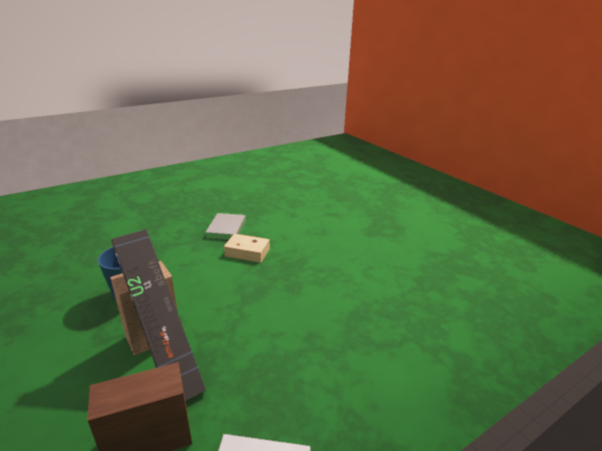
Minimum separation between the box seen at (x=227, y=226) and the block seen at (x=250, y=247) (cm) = 1.0
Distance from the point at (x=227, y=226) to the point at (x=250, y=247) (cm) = 10.4
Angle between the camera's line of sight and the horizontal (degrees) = 30
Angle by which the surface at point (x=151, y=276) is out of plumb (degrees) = 45
